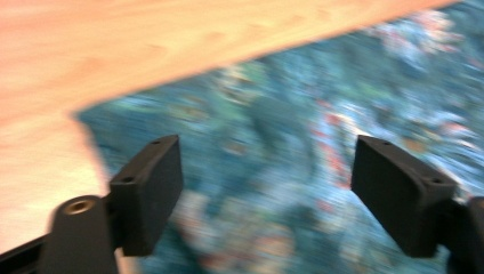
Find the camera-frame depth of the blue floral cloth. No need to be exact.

Roughly 14cm.

